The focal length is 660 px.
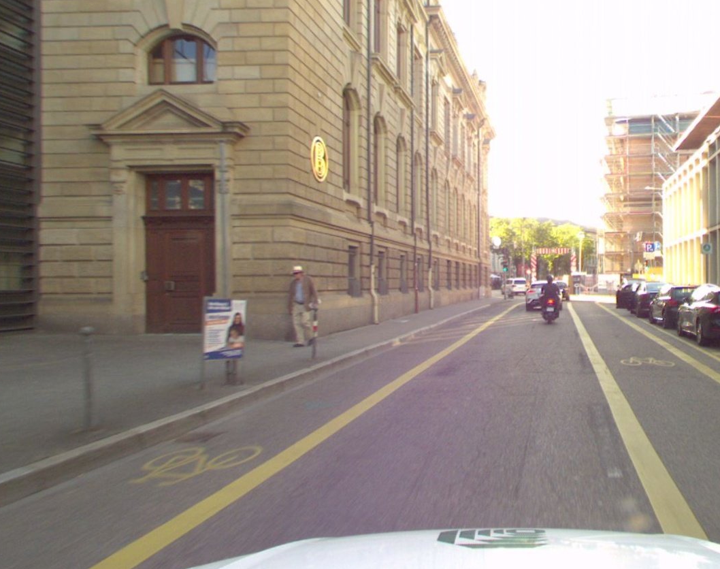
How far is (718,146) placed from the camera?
30.3m

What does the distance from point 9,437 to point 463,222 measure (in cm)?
4194

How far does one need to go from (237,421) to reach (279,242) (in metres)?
8.90

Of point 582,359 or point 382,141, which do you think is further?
point 382,141

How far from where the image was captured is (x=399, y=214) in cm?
2906

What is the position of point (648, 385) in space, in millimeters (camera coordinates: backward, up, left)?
(-8841, -1429, -4130)

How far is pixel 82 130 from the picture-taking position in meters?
17.6

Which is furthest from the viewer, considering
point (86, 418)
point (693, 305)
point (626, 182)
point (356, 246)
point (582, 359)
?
point (626, 182)

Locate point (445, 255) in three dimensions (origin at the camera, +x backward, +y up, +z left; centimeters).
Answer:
(-3842, 167, -521)

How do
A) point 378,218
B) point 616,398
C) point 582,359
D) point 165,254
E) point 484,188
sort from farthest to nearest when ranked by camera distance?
1. point 484,188
2. point 378,218
3. point 165,254
4. point 582,359
5. point 616,398

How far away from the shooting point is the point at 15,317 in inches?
677

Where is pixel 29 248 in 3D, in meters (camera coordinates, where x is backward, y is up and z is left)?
(-17.52, 0.88, 7.64)

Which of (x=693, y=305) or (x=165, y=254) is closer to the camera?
(x=693, y=305)

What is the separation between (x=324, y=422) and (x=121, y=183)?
458 inches

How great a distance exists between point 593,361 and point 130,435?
7.79 m

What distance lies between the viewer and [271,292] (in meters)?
16.5

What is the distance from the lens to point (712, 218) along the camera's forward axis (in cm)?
3210

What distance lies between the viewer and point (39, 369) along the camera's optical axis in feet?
35.2

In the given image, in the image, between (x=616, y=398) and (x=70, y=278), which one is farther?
(x=70, y=278)

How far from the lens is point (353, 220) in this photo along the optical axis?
20.9 m

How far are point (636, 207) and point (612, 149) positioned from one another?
9.17 m

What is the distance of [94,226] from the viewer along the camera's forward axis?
17.3m

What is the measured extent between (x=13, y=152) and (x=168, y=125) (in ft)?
13.6
